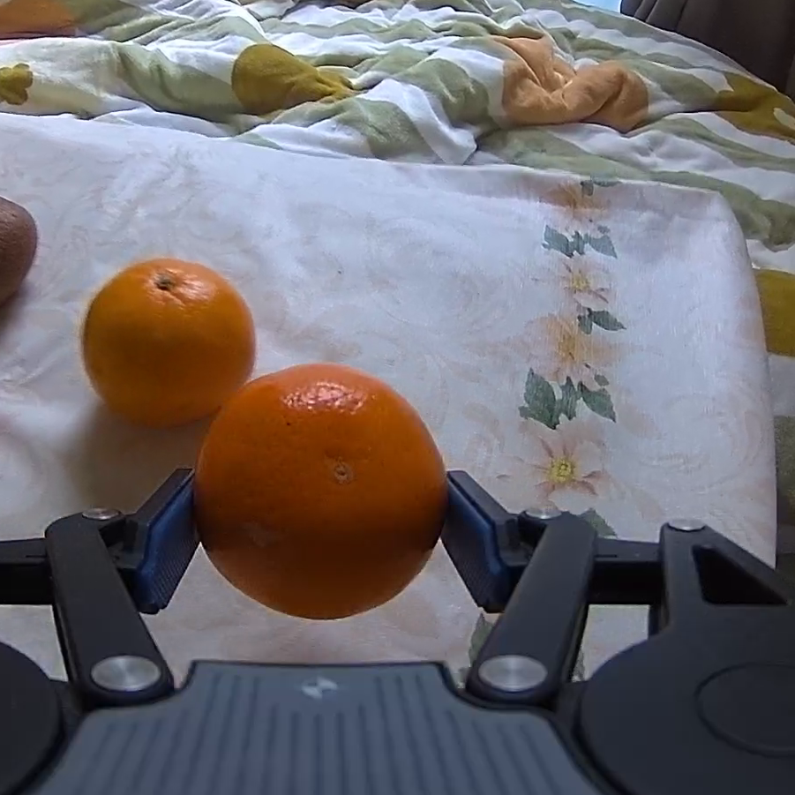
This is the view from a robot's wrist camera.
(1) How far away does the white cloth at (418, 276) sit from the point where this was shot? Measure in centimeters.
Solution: Approximately 27.0 cm.
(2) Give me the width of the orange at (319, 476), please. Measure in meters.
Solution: Approximately 0.048 m.
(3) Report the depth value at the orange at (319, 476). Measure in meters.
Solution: Approximately 0.116 m.
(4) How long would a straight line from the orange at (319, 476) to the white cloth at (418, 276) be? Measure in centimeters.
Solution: Approximately 16.7 cm.
